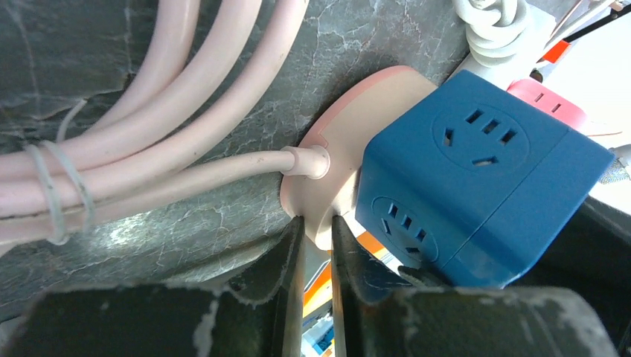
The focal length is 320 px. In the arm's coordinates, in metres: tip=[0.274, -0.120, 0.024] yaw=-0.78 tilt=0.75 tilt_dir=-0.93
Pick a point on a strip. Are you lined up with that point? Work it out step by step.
Strip: at (356, 128)
Going straight down, the gripper lands at: (284, 188)
Error right in the picture ≈ 0.026 m
Error up in the picture ≈ 0.039 m
Picture right, in the arm's axes = (cos(yaw), sin(yaw)) = (cos(-0.78), sin(-0.78)) = (0.711, -0.703)
Picture up, in the arm's axes = (-sin(yaw), cos(yaw)) = (0.703, 0.711)
Move = error right × picture right + error up × picture up = 0.026 × (0.711, -0.703) + 0.039 × (0.703, 0.711) = (0.046, 0.009) m
Goal = tip + move = (0.274, -0.120) + (0.046, 0.009) = (0.320, -0.111) m
Distance to move = √(0.046² + 0.009²) = 0.047 m
Lined up (within 0.02 m)? 0.047 ≥ 0.02, so no
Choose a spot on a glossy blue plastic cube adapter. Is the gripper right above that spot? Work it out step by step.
Glossy blue plastic cube adapter: at (475, 171)
Going straight down, the gripper lands at: (284, 188)
Error right in the picture ≈ 0.030 m
Error up in the picture ≈ 0.052 m
Picture right, in the arm's axes = (cos(yaw), sin(yaw)) = (cos(-0.78), sin(-0.78)) = (0.711, -0.703)
Picture up, in the arm's axes = (-sin(yaw), cos(yaw)) = (0.703, 0.711)
Move = error right × picture right + error up × picture up = 0.030 × (0.711, -0.703) + 0.052 × (0.703, 0.711) = (0.058, 0.016) m
Goal = tip + move = (0.274, -0.120) + (0.058, 0.016) = (0.332, -0.104) m
Distance to move = √(0.058² + 0.016²) = 0.060 m
Lined up (within 0.02 m)? 0.060 ≥ 0.02, so no
